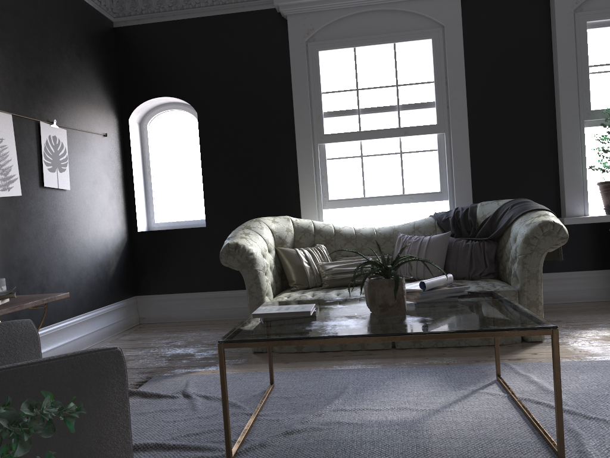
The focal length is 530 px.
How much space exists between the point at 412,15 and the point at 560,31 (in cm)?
151

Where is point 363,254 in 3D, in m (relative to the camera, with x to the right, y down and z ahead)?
(0.58, 0.14, 5.19)

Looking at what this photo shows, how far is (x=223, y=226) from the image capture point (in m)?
6.08

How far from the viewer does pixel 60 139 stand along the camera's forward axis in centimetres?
488

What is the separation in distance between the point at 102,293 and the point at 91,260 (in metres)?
0.39

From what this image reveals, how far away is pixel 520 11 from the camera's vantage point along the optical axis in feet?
18.4

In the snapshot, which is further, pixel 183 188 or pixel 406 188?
pixel 183 188

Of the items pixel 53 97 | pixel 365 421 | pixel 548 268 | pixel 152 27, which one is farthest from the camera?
pixel 152 27

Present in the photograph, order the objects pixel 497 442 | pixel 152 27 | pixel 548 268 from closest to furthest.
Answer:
pixel 497 442 → pixel 548 268 → pixel 152 27

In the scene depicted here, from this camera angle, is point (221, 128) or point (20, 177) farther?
point (221, 128)

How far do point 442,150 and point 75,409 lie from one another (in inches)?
212

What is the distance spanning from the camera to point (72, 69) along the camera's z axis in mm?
5201

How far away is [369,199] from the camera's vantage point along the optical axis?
19.1ft

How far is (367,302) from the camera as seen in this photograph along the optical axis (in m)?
2.68

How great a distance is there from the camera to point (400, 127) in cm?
569

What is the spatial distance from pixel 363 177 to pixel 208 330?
235 centimetres

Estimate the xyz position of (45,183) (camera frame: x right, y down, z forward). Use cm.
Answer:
(-226, -48, 460)

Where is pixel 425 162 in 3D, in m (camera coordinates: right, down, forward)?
(1.31, -0.84, 5.75)

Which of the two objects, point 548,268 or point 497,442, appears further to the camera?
point 548,268

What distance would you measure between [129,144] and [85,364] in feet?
17.6

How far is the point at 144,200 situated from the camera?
6449mm

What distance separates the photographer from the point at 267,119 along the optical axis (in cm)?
597

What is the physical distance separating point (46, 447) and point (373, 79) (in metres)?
5.23
